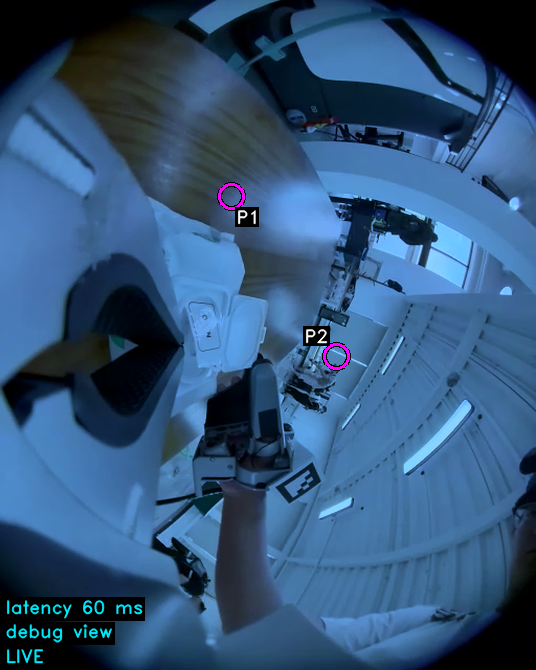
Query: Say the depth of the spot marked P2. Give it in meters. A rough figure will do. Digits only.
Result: 5.4
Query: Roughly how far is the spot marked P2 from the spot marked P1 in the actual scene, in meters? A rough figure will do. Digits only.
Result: 5.9
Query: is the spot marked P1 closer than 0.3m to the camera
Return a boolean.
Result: true
